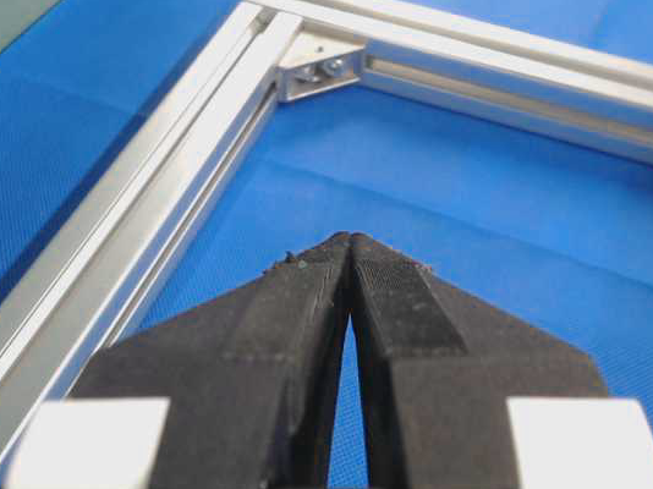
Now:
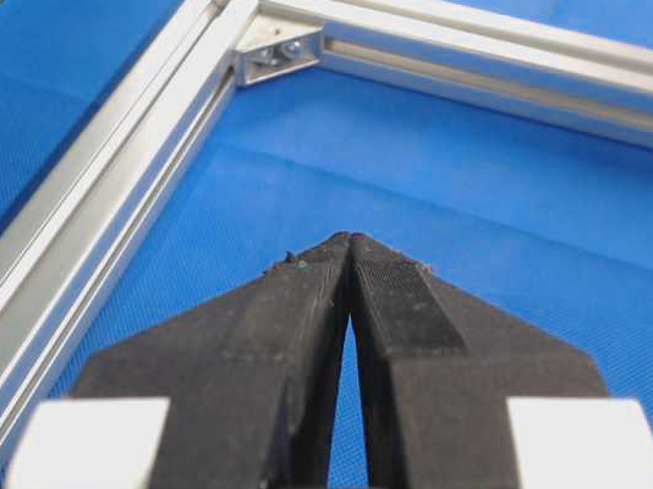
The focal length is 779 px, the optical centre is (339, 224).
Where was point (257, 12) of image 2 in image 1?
[300, 29]
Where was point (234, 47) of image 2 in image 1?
[277, 63]
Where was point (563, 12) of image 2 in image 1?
[602, 35]
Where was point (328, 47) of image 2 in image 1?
[368, 65]
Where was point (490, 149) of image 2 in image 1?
[529, 172]
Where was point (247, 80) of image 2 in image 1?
[288, 96]
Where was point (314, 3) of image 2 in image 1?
[356, 21]
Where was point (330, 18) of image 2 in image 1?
[371, 37]
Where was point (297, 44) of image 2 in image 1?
[339, 62]
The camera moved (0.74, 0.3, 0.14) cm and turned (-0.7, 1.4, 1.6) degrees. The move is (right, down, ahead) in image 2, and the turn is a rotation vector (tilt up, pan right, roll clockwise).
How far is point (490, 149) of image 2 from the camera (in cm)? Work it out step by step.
Same point in image 1: (529, 172)
Lens distortion: small
Corrected for the turn = (529, 172) rotated by (0.7, -1.4, -1.6) degrees = (507, 158)
Parallax in x = 507 - 490 = 17 px
Pixels from centre = 507 - 339 = 168 px
Depth = (focal length * move right - pixels from centre * move ahead) / parallax = (779 * 0.74 - 168 * 0.14) / 17 = (576.46 - 23.52) / 17 = 552.94 / 17 = 32.5 cm
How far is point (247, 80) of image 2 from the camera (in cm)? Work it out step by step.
Same point in image 1: (288, 96)
Lens distortion: small
Corrected for the turn = (288, 96) rotated by (0.7, -1.4, -1.6) degrees = (265, 88)
Parallax in x = 265 - 247 = 18 px
Pixels from centre = 265 - 339 = -74 px
Depth = (focal length * move right - pixels from centre * move ahead) / parallax = (779 * 0.74 - (-74) * 0.14) / 18 = (576.46 - (-10.36)) / 18 = 586.82 / 18 = 32.6 cm
